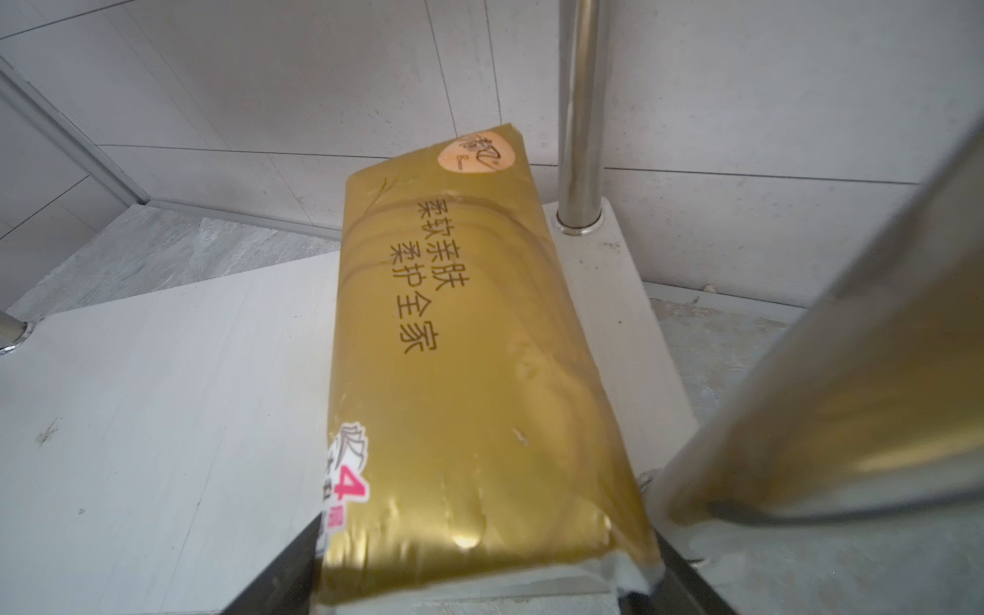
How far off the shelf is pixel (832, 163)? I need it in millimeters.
It's 17 mm up.
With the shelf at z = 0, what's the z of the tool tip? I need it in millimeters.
The drop is 49 mm.
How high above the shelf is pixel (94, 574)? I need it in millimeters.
It's 0 mm up.
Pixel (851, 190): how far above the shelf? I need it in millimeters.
It's 0 mm up.
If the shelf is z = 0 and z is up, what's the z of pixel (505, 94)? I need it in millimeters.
Its height is 52 mm.
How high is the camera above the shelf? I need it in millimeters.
It's 153 mm up.
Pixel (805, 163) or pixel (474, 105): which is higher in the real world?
It's pixel (474, 105).
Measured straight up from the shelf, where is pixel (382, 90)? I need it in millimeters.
Its height is 57 mm.
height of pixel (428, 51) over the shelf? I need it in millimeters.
Its height is 77 mm.
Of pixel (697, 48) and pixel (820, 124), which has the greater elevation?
It's pixel (697, 48).
